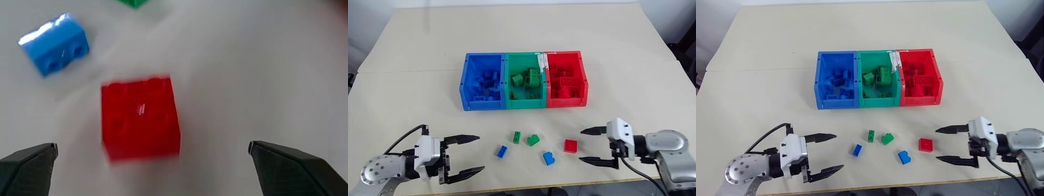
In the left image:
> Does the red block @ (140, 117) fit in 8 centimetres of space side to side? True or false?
True.
